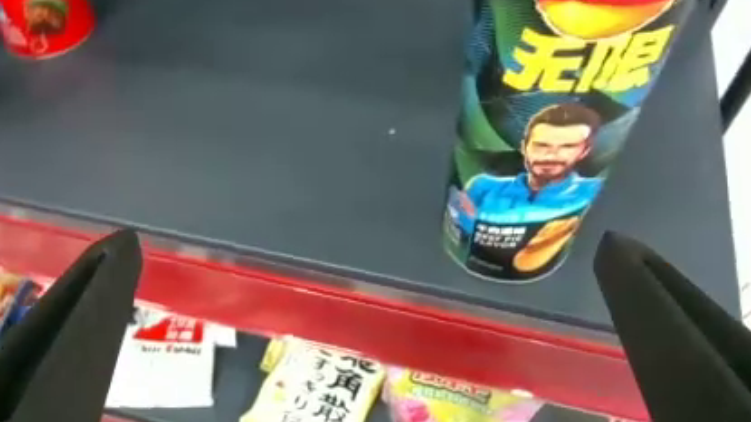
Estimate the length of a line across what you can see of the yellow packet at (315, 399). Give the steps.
True span ≈ 12.3 cm
Edges: (266, 377), (364, 421)
Span in pixels = sqrt((364 - 266)^2 + (421 - 377)^2) = 107 px
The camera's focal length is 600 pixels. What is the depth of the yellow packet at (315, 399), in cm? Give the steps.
Depth = focal length * true span / span in pixels = 600 * 12.3 / 107 = 69.0 cm
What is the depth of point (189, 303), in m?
0.34
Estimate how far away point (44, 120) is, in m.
0.40
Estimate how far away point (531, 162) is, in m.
0.23
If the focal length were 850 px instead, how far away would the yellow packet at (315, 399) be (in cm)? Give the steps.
Depth = focal length * true span / span in pixels = 850 * 12.3 / 107 = 97.7 cm
